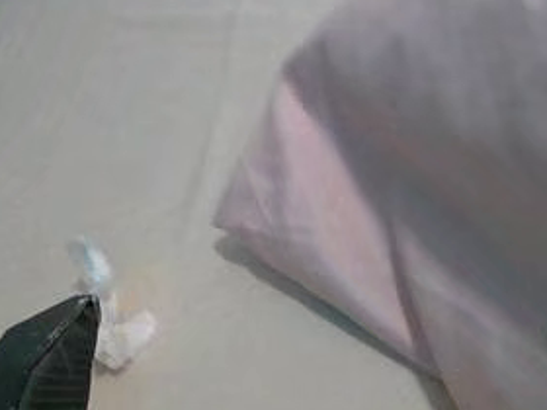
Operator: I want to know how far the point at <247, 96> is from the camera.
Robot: 48.2 centimeters from the camera.
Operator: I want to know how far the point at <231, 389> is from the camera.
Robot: 29.7 centimeters from the camera.
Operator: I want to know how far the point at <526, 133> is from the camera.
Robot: 19.5 centimeters from the camera.
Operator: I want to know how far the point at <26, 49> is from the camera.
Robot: 72.9 centimeters from the camera.
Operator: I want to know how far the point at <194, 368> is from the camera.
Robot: 31.2 centimeters from the camera.
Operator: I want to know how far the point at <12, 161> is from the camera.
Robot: 54.8 centimeters from the camera.
